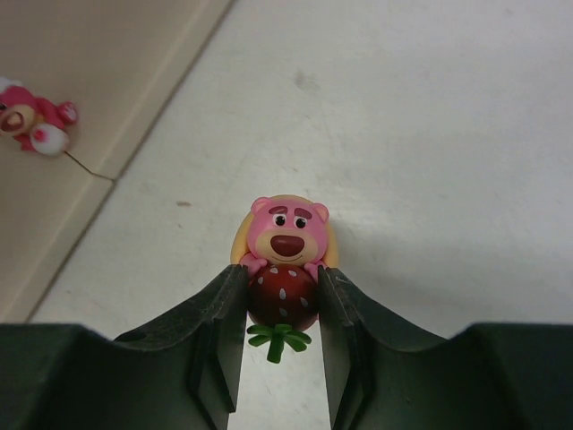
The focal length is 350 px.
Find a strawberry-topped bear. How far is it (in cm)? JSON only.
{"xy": [285, 239], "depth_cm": 15.1}
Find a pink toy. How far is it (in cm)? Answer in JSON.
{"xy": [30, 118], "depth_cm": 23.8}
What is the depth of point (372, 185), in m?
0.242
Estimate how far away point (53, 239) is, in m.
0.269
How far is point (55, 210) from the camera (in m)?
0.272
